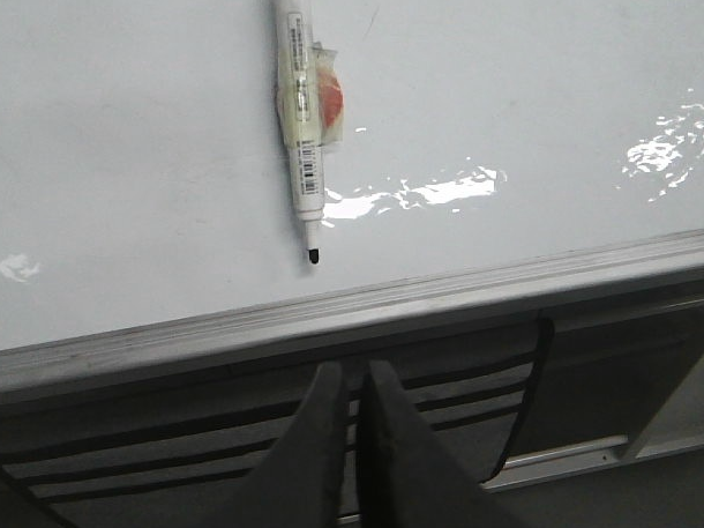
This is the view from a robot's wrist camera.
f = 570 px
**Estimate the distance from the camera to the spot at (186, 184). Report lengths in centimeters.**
Approx. 26.6 cm.

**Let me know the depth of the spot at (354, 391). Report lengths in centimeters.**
Approx. 10.3 cm.

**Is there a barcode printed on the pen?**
Yes, there is.

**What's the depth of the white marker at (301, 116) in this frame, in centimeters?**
Approx. 24.3 cm.

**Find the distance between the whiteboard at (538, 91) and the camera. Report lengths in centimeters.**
Approx. 27.9 cm.

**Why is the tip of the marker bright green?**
It isn't green; the tip is black.

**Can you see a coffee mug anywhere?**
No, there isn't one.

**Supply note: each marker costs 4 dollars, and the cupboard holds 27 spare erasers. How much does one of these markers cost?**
Each marker costs 4 dollars.

